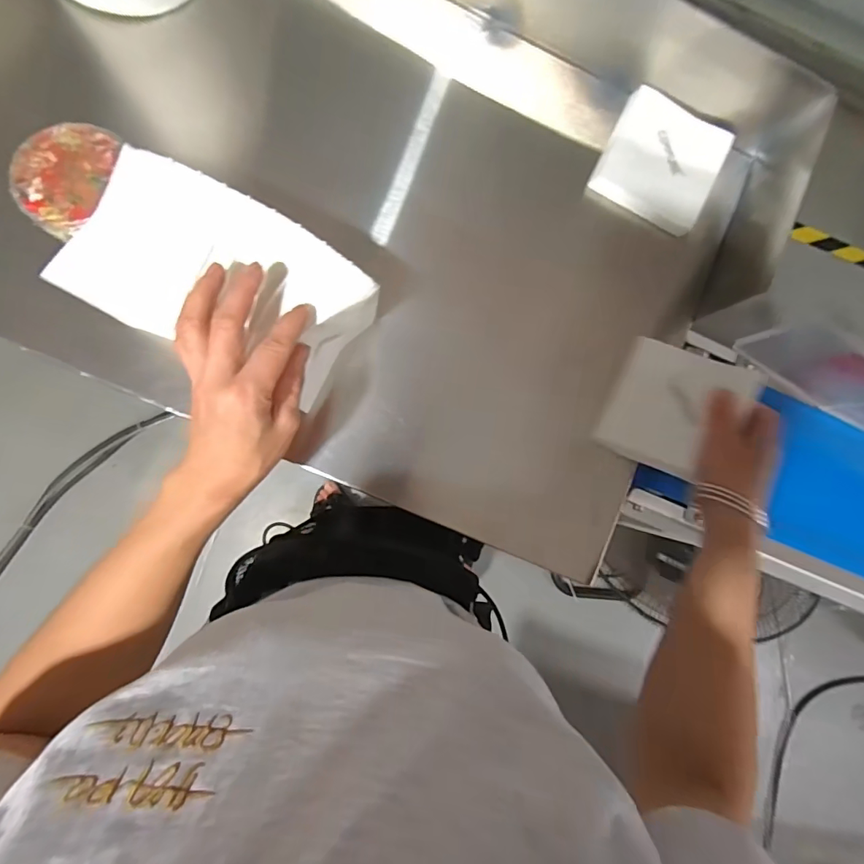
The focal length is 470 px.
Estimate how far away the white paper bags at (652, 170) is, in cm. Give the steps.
Edges: (686, 109), (633, 216)
Real span: about 12.6 cm
Apparent span = sqrt((686 - 633)^2 + (216 - 109)^2) = 119 px
Depth = focal length * real span / apparent span = 470 * 12.6 / 119 = 49.8 cm
